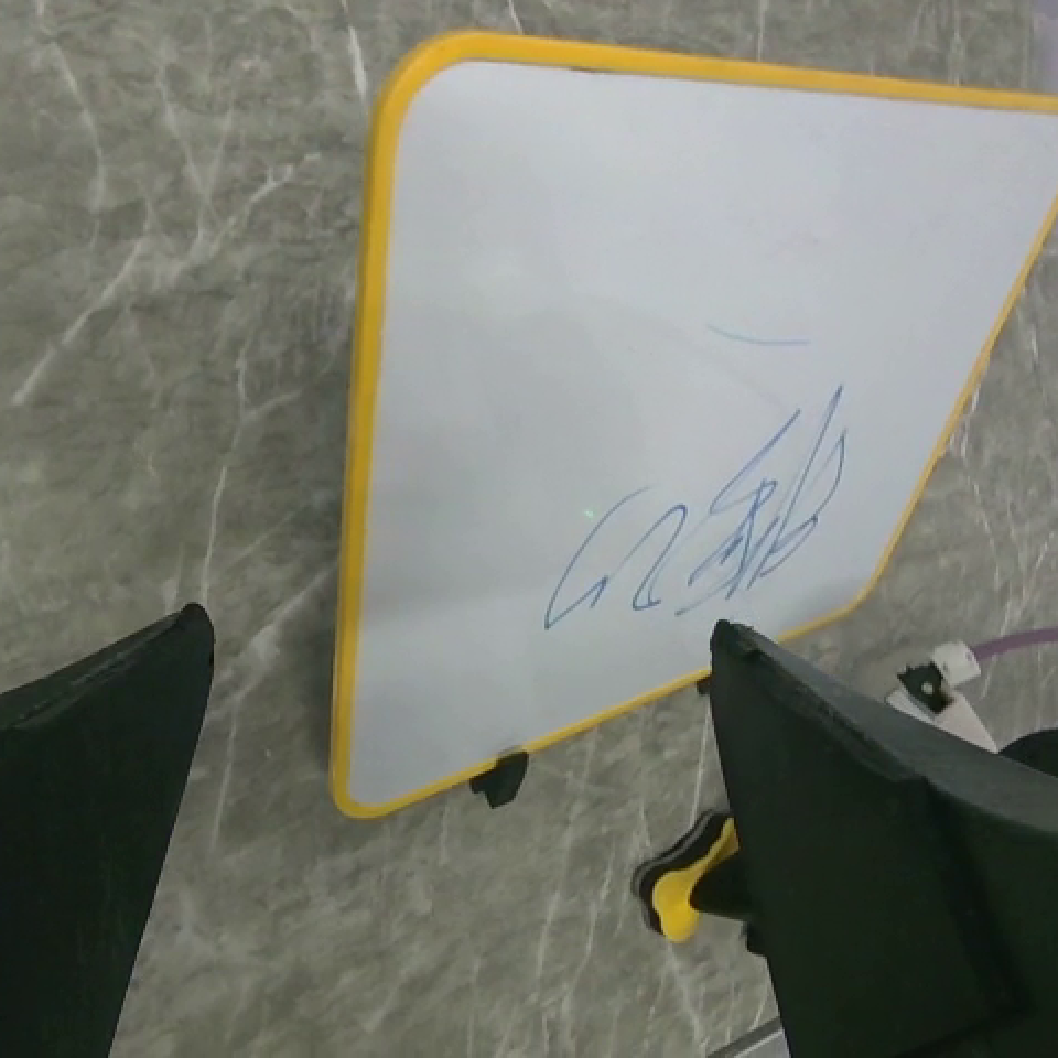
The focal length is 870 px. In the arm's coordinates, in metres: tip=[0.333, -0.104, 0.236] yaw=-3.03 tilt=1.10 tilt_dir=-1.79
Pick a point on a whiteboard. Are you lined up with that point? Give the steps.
Whiteboard: at (684, 303)
Spot straight below the gripper: (180, 637)
Error right in the picture ≈ 0.121 m
Error up in the picture ≈ 0.110 m
Picture right, in the arm's axes = (cos(yaw), sin(yaw)) = (cos(-3.03), sin(-3.03)) = (-0.994, -0.111)
Picture up, in the arm's axes = (-sin(yaw), cos(yaw)) = (0.111, -0.994)
Move = error right * picture right + error up * picture up = 0.121 * (-0.994, -0.111) + 0.110 * (0.111, -0.994) = (-0.108, -0.123) m
Goal = tip + move = (0.333, -0.104) + (-0.108, -0.123) = (0.225, -0.227) m
Distance to move = sqrt((-0.108)^2 + (-0.123)^2) = 0.164 m
Lined up (within 0.02 m)? 0.164 >= 0.02, so no
